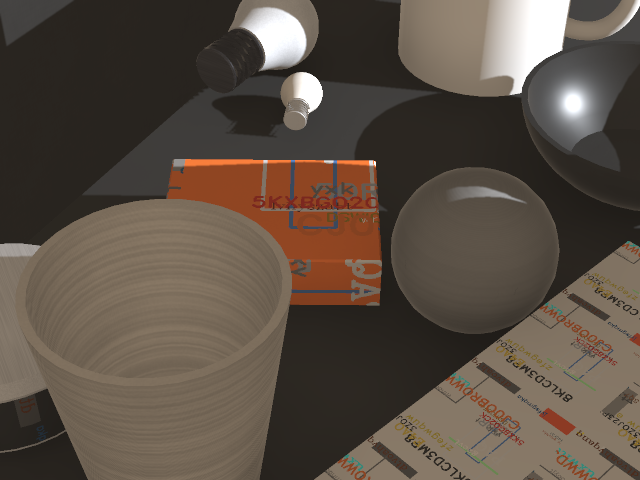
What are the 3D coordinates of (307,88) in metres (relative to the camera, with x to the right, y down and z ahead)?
(-0.006, -0.077, 0.563)

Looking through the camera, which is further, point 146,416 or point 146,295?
point 146,295

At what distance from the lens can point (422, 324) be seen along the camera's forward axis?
46.1cm

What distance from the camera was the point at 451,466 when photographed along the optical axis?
36.9 centimetres

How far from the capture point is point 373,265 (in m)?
0.454

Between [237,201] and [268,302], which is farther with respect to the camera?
[237,201]

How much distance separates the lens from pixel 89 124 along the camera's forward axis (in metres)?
1.091

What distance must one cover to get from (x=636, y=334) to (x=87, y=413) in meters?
0.208

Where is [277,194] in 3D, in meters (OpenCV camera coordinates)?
(-0.019, -0.020, 0.485)

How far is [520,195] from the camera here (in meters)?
0.425

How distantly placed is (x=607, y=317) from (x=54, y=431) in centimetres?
21.1

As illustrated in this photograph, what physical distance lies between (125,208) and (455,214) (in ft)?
0.412

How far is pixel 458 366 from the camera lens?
0.443m

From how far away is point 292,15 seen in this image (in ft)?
1.904

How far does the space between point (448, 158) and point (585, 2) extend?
7.37 inches

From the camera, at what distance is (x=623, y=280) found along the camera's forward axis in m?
0.440

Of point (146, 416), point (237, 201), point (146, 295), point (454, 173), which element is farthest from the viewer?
point (237, 201)
